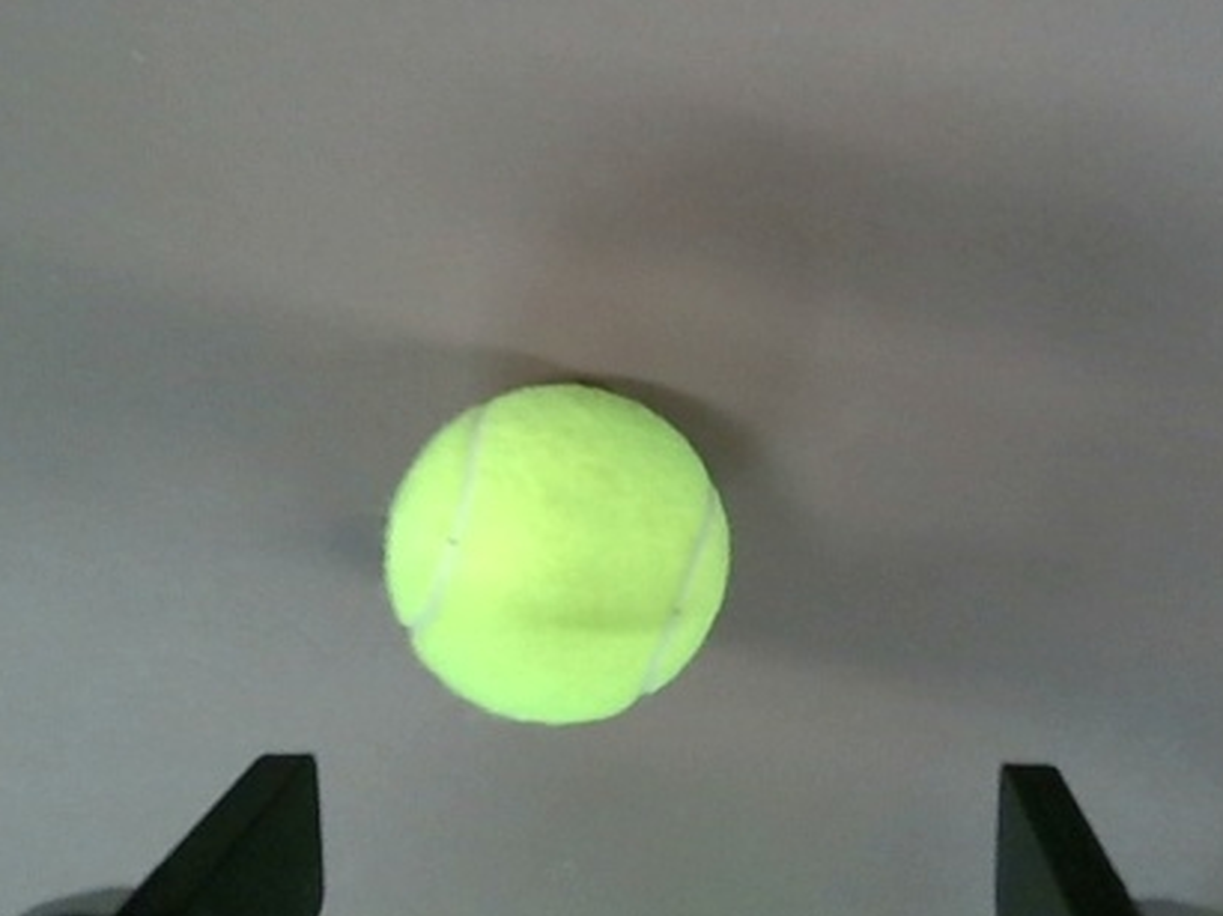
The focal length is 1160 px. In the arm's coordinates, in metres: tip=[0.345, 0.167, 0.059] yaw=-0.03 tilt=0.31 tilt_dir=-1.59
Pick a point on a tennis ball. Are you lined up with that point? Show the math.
Tennis ball: pixel (559, 553)
Spot straight below the gripper: (676, 639)
Gap right in the picture: about -0.017 m
Gap up in the picture: about 0.021 m
Picture right, in the arm's axes = (cos(yaw), sin(yaw)) = (cos(-0.03), sin(-0.03)) = (1.000, -0.030)
Picture up, in the arm's axes = (-sin(yaw), cos(yaw)) = (0.030, 1.000)
Move = gap right * picture right + gap up * picture up = -0.017 * (1.000, -0.030) + 0.021 * (0.030, 1.000) = (-0.016, 0.022) m
Target = tip + move = (0.345, 0.167) + (-0.016, 0.022) = (0.329, 0.189) m
Length of the move = sqrt((-0.016)^2 + 0.022^2) = 0.027 m
Lined up (within 0.02 m)? 0.027 >= 0.02, so no
